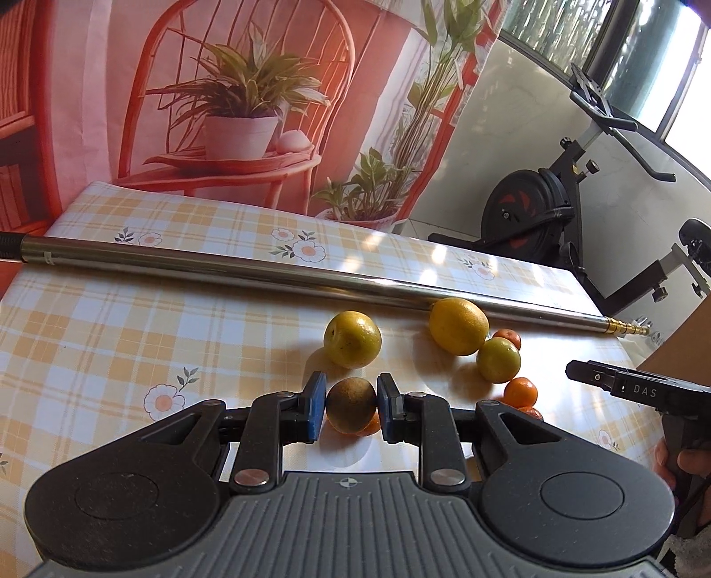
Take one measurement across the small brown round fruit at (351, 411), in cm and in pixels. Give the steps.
True size ≈ 2.6 cm
Endpoints: (351, 377), (351, 434)
Size in the image = 434 - 377 = 57 px
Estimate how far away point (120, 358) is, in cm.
21.3
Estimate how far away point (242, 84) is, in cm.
42.6
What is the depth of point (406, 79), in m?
0.643
